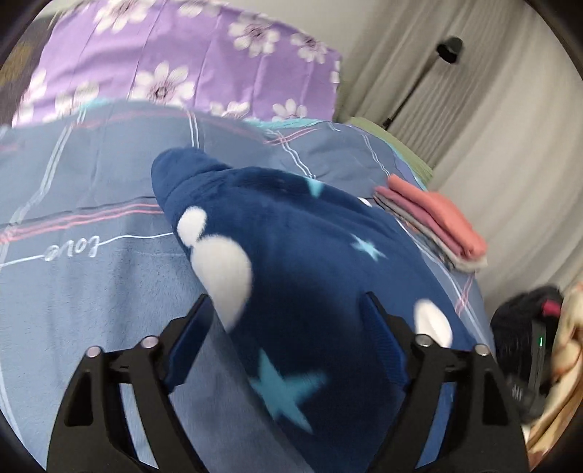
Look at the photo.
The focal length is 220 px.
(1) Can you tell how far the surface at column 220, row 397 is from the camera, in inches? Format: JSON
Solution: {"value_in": 4.3}
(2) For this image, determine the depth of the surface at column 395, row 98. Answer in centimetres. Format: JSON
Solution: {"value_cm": 103.9}
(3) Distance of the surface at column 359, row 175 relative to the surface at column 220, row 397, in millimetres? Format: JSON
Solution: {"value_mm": 647}
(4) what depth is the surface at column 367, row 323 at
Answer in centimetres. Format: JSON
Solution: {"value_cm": 10.2}
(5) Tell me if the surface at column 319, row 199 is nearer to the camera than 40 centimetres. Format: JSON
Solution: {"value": true}
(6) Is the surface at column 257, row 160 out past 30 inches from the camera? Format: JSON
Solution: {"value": false}
